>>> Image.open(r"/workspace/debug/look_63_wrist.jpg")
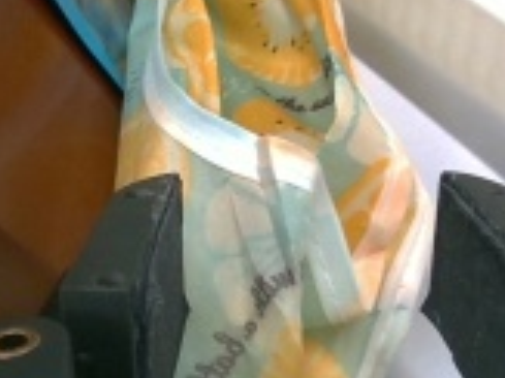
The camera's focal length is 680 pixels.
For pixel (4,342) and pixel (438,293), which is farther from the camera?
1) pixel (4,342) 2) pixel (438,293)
2) pixel (438,293)
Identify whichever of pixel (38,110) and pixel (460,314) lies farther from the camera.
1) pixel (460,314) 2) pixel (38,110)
2) pixel (38,110)
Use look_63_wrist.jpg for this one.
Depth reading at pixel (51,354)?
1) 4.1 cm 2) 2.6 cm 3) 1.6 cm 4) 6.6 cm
4) 6.6 cm
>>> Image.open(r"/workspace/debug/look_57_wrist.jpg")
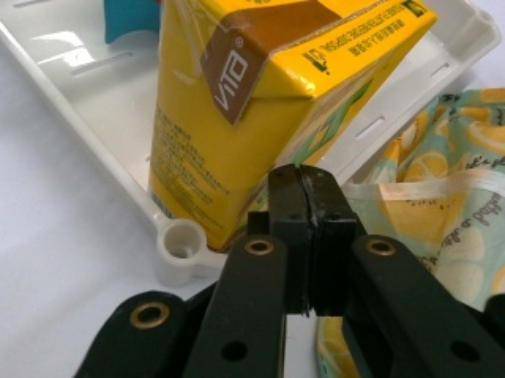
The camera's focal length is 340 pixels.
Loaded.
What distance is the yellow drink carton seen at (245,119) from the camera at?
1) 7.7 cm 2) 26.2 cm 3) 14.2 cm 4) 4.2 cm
1) 7.7 cm
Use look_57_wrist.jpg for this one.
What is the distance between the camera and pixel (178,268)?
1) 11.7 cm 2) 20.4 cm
1) 11.7 cm
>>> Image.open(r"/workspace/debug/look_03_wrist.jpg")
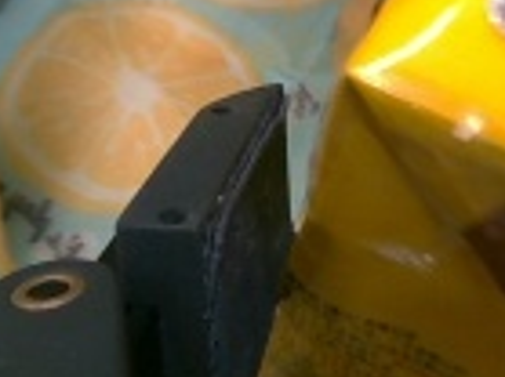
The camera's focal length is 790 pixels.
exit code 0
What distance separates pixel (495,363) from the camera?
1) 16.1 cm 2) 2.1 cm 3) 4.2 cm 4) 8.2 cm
4) 8.2 cm
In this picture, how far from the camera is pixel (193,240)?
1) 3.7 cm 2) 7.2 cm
2) 7.2 cm
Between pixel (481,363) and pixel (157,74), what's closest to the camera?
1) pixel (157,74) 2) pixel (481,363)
2) pixel (481,363)
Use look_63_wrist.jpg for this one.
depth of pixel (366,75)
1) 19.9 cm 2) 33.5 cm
1) 19.9 cm
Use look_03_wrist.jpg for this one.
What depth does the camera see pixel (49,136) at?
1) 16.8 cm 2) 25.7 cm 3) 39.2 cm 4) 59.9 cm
1) 16.8 cm
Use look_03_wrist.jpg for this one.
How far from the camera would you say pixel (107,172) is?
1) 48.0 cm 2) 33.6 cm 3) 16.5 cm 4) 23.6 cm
3) 16.5 cm
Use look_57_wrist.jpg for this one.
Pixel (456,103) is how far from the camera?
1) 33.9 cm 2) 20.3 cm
2) 20.3 cm
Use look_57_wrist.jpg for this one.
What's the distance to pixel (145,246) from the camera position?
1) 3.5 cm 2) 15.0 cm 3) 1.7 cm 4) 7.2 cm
2) 15.0 cm
